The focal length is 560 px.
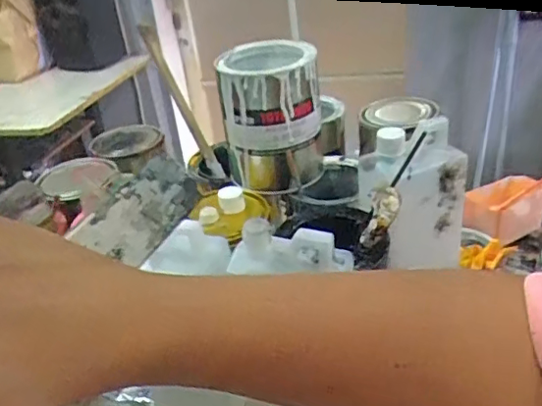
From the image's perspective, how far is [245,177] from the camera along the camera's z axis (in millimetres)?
628

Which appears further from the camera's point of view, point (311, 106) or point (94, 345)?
point (311, 106)

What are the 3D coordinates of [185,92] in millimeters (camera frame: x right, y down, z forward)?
(-355, -457, 2322)

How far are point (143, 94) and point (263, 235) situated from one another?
1.774m

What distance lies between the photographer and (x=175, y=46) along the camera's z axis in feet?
7.010

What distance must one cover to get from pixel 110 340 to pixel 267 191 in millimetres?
424

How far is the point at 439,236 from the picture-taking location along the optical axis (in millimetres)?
590

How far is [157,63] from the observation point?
210.0 centimetres

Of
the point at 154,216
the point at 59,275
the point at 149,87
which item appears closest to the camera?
the point at 59,275

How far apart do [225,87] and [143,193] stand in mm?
284

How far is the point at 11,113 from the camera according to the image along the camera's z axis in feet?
5.762

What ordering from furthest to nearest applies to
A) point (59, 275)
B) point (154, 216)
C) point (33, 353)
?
1. point (154, 216)
2. point (59, 275)
3. point (33, 353)

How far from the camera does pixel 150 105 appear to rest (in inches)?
84.65

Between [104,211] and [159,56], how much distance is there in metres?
1.931

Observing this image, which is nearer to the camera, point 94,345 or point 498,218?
point 94,345

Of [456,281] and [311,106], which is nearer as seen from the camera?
[456,281]

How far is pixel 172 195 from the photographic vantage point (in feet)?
1.077

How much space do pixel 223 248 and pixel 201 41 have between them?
69.96 inches

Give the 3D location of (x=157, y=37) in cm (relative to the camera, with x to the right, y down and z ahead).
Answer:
(-41.7, -60.9, 206.7)

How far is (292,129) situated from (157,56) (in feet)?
5.499

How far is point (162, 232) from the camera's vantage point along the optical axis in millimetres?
311

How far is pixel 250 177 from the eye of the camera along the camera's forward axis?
624 mm

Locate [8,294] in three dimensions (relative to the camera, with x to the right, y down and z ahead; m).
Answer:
(-0.092, 0.032, 0.197)
